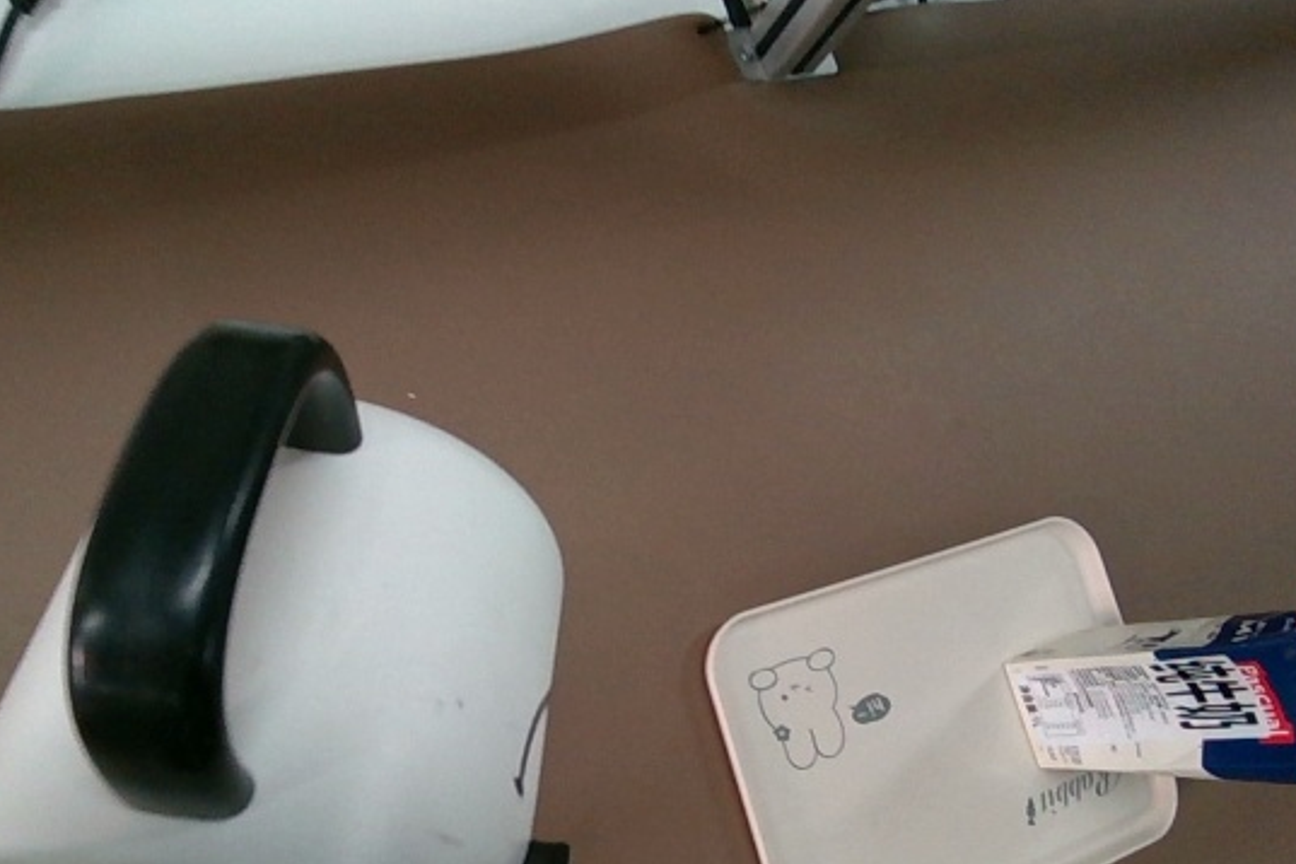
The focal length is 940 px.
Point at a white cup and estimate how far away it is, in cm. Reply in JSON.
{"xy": [353, 807], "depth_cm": 12.1}
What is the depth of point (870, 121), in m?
0.647
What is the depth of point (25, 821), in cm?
11.6
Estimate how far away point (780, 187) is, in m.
0.614
